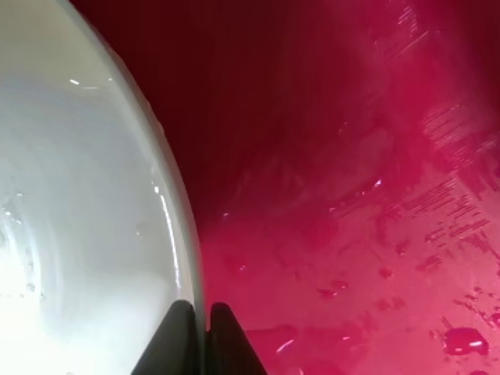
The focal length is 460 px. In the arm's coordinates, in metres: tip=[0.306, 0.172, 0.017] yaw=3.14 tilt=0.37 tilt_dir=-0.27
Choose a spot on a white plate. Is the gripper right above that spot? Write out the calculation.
White plate: at (9, 268)
Spot straight below the gripper: (231, 267)
Error right in the image ≈ -0.064 m
Error up in the image ≈ -0.010 m
Image right, in the arm's axes = (cos(yaw), sin(yaw)) = (cos(3.14), sin(3.14)) = (-1.000, 0.002)
Image up, in the arm's axes = (-sin(yaw), cos(yaw)) = (-0.002, -1.000)
Move = error right * image right + error up * image up = -0.064 * (-1.000, 0.002) + (-0.010) * (-0.002, -1.000) = (0.064, 0.010) m
New position = tip + move = (0.306, 0.172) + (0.064, 0.010) = (0.370, 0.182) m
Length of the move = sqrt(0.064^2 + 0.010^2) = 0.065 m
Lined up (within 0.02 m)? 0.065 >= 0.02, so no
